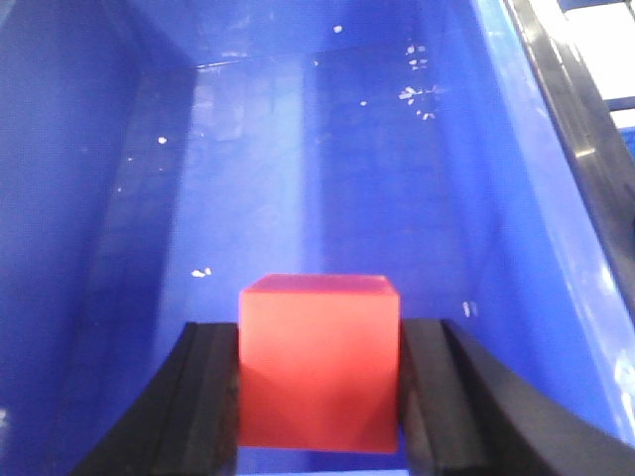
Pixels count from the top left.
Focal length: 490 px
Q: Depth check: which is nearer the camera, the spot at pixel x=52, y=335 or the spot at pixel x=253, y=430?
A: The spot at pixel x=253, y=430 is closest.
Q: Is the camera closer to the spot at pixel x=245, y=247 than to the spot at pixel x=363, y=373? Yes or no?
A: No
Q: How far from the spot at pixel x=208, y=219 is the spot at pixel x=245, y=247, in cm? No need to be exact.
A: I get 5cm.
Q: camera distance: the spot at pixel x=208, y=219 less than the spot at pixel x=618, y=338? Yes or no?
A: No
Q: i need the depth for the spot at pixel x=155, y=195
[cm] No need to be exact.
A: I'd estimate 46cm.
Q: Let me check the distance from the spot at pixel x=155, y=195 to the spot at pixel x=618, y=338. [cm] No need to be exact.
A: Around 39cm.
